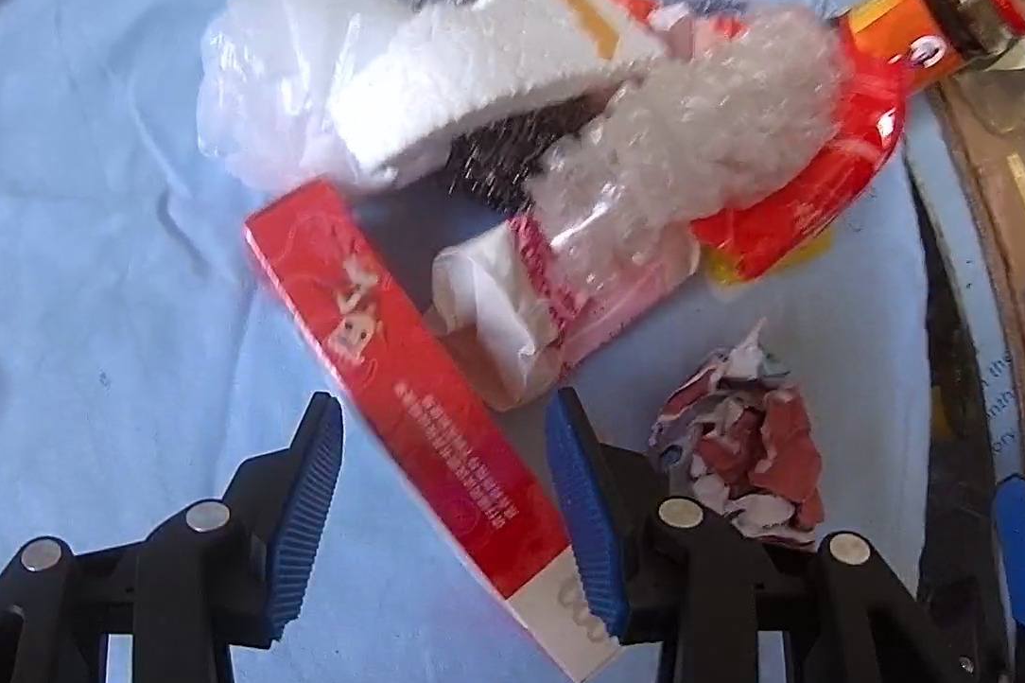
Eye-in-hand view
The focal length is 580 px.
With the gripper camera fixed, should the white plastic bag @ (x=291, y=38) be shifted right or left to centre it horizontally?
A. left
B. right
B.
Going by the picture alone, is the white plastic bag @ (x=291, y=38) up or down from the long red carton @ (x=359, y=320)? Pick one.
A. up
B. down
A.
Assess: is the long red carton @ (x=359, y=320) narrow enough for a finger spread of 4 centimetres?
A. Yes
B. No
A.
